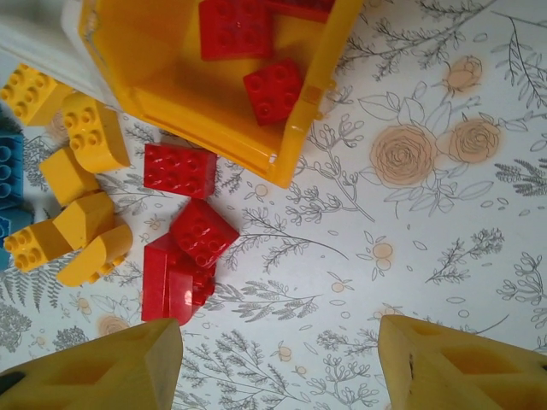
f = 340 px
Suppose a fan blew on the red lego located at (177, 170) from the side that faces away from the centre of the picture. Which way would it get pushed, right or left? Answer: Right
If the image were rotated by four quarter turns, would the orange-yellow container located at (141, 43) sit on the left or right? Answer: Left
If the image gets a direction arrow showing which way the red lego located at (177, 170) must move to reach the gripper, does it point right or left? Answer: Right
